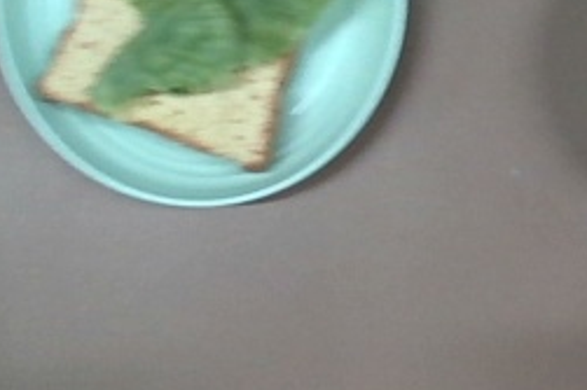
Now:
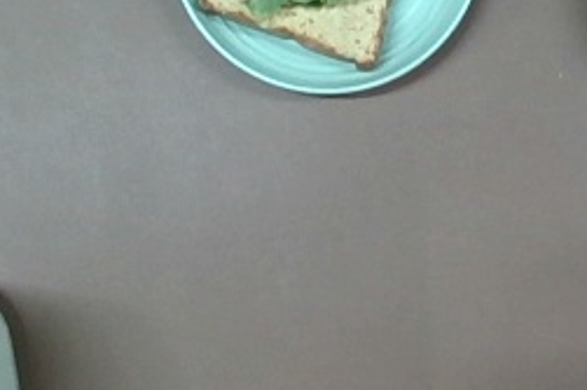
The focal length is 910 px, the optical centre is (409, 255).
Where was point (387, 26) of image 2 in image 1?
[281, 115]
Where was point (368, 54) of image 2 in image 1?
[255, 154]
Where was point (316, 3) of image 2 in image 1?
[181, 91]
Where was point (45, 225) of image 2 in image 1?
out of view
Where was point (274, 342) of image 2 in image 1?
out of view
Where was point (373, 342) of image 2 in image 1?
out of view
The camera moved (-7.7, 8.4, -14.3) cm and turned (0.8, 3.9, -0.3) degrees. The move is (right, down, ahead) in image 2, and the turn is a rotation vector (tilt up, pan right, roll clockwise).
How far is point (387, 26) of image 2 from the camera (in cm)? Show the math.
Same point in image 1: (281, 115)
Lens distortion: small
Without the rotation = (281, 115) rotated by (-0.8, -3.9, 0.3) degrees = (218, 126)
Parallax in x = 218 - 387 = -169 px
Pixels from centre = 218 - 409 = -191 px
Depth = (focal length · move right - pixels from centre · move ahead) / parallax = (910 · (-7.7) - (-191) · (-14.3)) / (-169) = (-7007 - 2731.3) / (-169) = -9738.3 / (-169) = 57.6 cm
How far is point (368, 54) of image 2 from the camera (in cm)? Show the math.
Same point in image 1: (255, 154)
Lens distortion: small
Without the rotation = (255, 154) rotated by (-0.8, -3.9, 0.3) degrees = (191, 165)
Parallax in x = 191 - 368 = -177 px
Pixels from centre = 191 - 409 = -218 px
Depth = (focal length · move right - pixels from centre · move ahead) / parallax = (910 · (-7.7) - (-218) · (-14.3)) / (-177) = (-7007 - 3117.4) / (-177) = -10124.4 / (-177) = 57.2 cm
